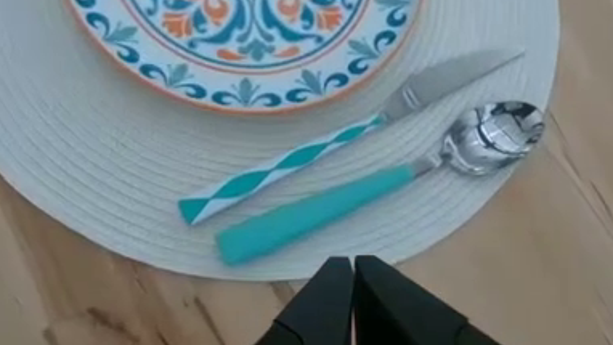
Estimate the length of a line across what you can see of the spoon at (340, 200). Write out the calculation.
Physical size ≈ 19.2 cm
Opposite edges: (221, 250), (543, 116)
Apparent size = √((543 - 221)² + (250 - 116)²) = 349 px
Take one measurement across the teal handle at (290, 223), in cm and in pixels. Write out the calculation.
Physical size ≈ 11.2 cm
Opposite edges: (220, 252), (415, 174)
Apparent size = √((415 - 220)² + (252 - 174)²) = 210 px
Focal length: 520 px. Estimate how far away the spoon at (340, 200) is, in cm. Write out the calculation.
Depth = focal length · physical size / apparent size = 520 · 19.2 / 349 = 28.6 cm
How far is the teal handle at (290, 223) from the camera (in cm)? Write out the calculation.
Depth = focal length · physical size / apparent size = 520 · 11.2 / 210 = 27.7 cm
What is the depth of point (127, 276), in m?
0.255
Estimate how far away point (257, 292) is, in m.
0.264
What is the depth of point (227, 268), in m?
0.261
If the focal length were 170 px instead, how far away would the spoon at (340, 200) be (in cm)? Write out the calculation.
Depth = focal length · physical size / apparent size = 170 · 19.2 / 349 = 9.4 cm
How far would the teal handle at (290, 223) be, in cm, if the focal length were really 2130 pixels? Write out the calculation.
Depth = focal length · physical size / apparent size = 2130 · 11.2 / 210 = 113.6 cm
